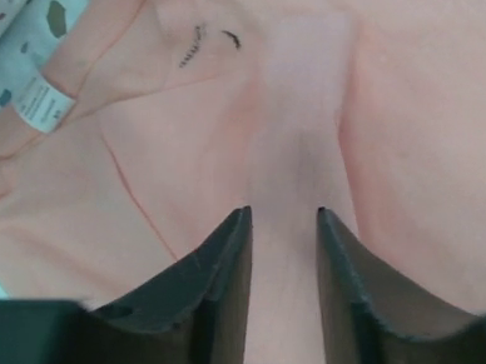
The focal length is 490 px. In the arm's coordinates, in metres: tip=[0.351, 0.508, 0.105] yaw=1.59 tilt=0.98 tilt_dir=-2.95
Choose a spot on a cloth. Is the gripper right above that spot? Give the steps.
Cloth: at (420, 45)
Where the gripper would land: (327, 212)
Offset right in the picture: about 0.042 m
Offset up in the picture: about 0.075 m
Picture right, in the arm's axes = (cos(yaw), sin(yaw)) = (cos(1.59), sin(1.59)) = (-0.019, 1.000)
Picture up, in the arm's axes = (-sin(yaw), cos(yaw)) = (-1.000, -0.019)
Move = offset right * picture right + offset up * picture up = 0.042 * (-0.019, 1.000) + 0.075 * (-1.000, -0.019) = (-0.076, 0.041) m
Target = tip + move = (0.351, 0.508) + (-0.076, 0.041) = (0.275, 0.549) m
Distance to move = sqrt((-0.076)^2 + 0.041^2) = 0.086 m
Lined up (within 0.02 m)? 0.086 >= 0.02, so no
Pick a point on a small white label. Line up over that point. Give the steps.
Small white label: at (41, 105)
Where the gripper would land: (327, 212)
Offset right in the picture: about -0.150 m
Offset up in the picture: about 0.055 m
Picture right, in the arm's axes = (cos(yaw), sin(yaw)) = (cos(1.59), sin(1.59)) = (-0.019, 1.000)
Picture up, in the arm's axes = (-sin(yaw), cos(yaw)) = (-1.000, -0.019)
Move = offset right * picture right + offset up * picture up = -0.150 * (-0.019, 1.000) + 0.055 * (-1.000, -0.019) = (-0.052, -0.151) m
Target = tip + move = (0.351, 0.508) + (-0.052, -0.151) = (0.299, 0.357) m
Distance to move = sqrt((-0.052)^2 + (-0.151)^2) = 0.160 m
Lined up already (within 0.02 m)? 0.160 >= 0.02, so no
